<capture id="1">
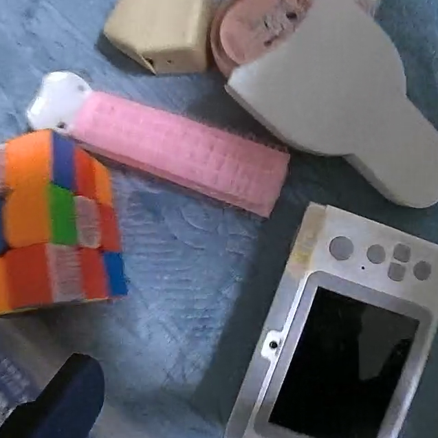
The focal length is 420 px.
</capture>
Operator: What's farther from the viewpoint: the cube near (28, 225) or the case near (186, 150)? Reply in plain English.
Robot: Comparing how far the cube near (28, 225) and the case near (186, 150) are from the camera, the farther is the case.
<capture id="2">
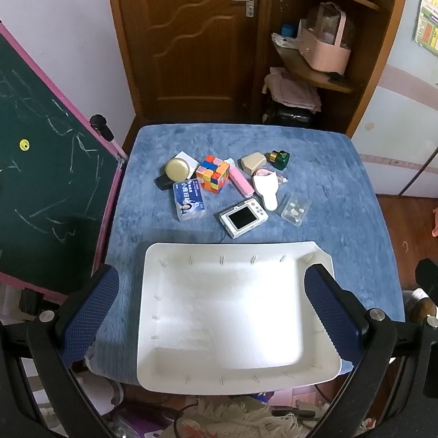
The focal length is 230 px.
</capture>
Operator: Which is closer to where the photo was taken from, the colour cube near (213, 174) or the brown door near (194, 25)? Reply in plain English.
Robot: For the colour cube near (213, 174) versus the brown door near (194, 25), closer to the camera is the colour cube.
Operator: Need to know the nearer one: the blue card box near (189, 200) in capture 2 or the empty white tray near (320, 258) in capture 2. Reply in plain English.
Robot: Of the blue card box near (189, 200) in capture 2 and the empty white tray near (320, 258) in capture 2, the lower depth value goes to the empty white tray.
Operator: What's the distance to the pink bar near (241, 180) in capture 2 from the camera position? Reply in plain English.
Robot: The camera sees the pink bar near (241, 180) in capture 2 at a depth of 50.7 cm.
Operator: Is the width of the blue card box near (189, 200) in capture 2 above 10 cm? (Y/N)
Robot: N
